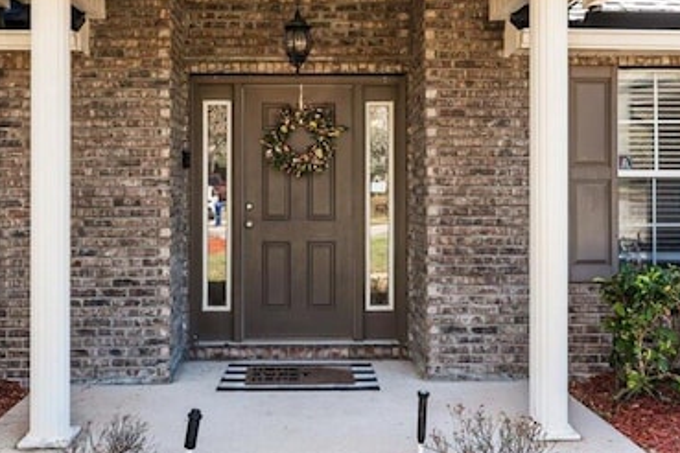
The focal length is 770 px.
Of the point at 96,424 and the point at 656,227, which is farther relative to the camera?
the point at 656,227

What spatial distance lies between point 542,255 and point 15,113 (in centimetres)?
376

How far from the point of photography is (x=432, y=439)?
14.1 feet

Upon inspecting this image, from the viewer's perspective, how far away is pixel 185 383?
17.9 ft

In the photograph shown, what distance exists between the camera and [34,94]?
13.2 ft

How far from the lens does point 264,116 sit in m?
6.18

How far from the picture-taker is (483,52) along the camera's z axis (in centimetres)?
549

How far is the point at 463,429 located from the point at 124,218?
274 centimetres

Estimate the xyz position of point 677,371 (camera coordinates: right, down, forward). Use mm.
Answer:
(2201, 938, 5150)

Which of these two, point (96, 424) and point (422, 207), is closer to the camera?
point (96, 424)

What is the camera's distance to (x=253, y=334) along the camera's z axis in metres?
6.27

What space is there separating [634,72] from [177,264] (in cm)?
371

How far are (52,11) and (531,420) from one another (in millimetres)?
3492

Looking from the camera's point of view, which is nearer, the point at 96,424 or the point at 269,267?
the point at 96,424

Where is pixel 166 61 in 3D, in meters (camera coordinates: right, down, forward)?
(-1.24, -1.18, 5.39)

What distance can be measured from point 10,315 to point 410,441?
10.0 ft

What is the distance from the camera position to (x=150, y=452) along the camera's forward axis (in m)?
4.13

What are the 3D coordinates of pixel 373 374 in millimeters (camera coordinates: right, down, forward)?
(240, 1083, 5717)

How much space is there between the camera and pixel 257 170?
622cm

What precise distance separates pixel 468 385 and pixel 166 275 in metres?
2.27

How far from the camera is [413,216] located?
236 inches
